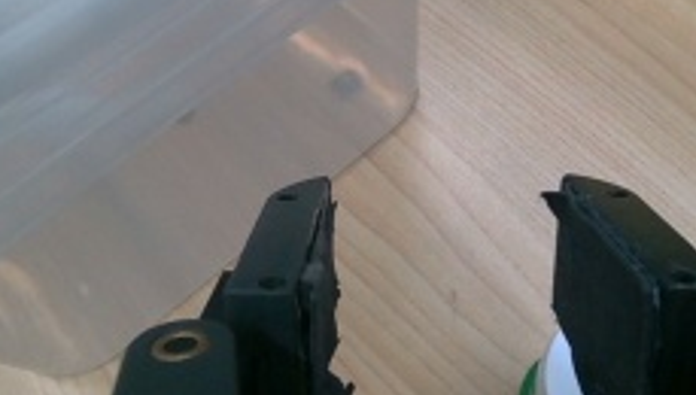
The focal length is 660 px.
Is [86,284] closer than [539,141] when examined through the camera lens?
Yes

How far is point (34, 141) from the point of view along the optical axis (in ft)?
0.429

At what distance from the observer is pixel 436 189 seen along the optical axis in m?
0.234

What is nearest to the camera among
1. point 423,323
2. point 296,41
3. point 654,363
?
point 654,363

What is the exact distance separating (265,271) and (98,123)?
74mm

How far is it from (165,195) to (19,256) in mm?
37

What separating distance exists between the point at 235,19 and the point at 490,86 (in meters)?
0.132

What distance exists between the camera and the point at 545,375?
153mm

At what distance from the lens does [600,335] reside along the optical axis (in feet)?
0.286

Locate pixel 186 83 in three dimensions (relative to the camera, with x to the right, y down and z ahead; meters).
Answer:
(-0.035, -0.025, 0.146)

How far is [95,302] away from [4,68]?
0.290 ft

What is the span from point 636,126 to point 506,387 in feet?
0.352

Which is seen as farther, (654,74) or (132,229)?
(654,74)

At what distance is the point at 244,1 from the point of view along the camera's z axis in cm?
14.4

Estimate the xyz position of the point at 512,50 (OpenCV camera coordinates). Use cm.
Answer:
(6.5, -5.8, 25.6)

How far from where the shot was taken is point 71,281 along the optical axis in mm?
175

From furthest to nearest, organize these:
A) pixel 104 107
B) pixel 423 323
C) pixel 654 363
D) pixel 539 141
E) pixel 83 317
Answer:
pixel 539 141, pixel 423 323, pixel 83 317, pixel 104 107, pixel 654 363

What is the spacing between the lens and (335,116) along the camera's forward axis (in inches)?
8.23

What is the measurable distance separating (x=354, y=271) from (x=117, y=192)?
0.090 metres

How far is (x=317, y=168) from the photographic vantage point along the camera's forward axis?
0.752 ft

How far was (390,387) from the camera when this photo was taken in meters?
0.208

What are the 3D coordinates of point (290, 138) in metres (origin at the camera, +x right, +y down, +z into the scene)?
(-0.017, -0.018, 0.199)
